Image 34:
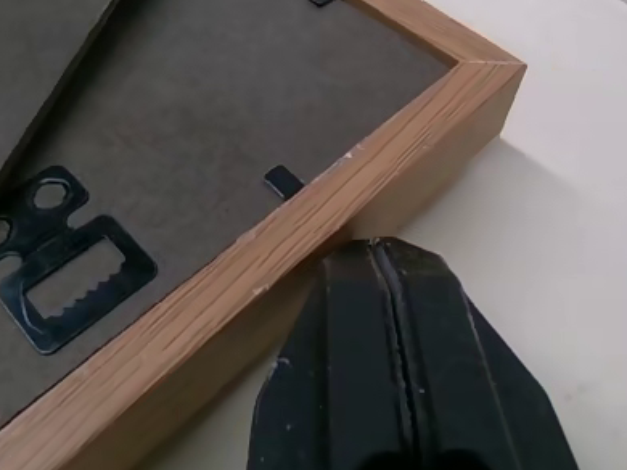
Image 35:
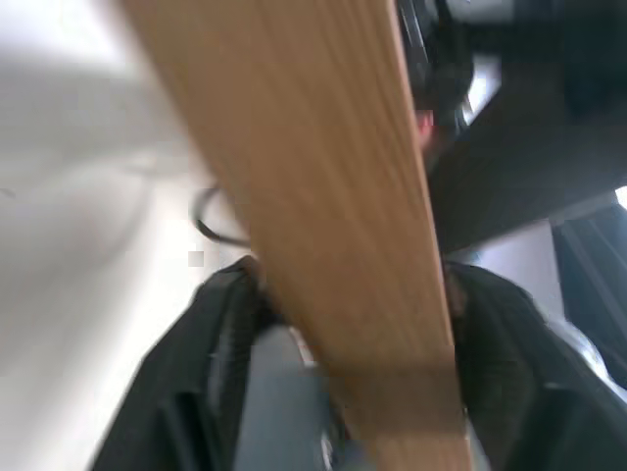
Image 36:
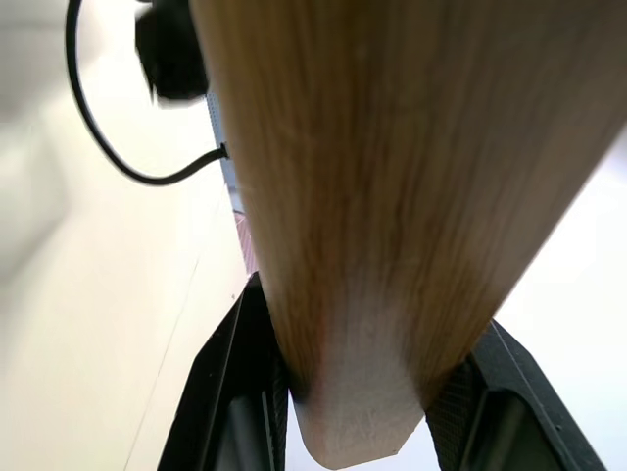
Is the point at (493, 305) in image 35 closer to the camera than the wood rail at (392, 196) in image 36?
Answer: No.
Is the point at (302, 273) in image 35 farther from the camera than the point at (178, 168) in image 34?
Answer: No.
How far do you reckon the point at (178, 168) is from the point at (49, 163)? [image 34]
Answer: 2.3 cm.
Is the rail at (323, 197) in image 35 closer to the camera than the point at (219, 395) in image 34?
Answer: Yes.
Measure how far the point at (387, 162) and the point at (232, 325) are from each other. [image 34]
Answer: 3.7 cm.
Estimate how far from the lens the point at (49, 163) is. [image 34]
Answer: 10.8 cm.
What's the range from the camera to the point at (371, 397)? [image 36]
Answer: 6.6 cm.
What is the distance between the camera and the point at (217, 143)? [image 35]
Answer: 6.7 cm.
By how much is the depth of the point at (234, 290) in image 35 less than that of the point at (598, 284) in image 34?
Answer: 3.4 cm.
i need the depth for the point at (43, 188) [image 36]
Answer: 23.2 cm.
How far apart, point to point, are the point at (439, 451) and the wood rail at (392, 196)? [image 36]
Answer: 5.8 cm.
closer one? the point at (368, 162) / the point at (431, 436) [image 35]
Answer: The point at (368, 162).
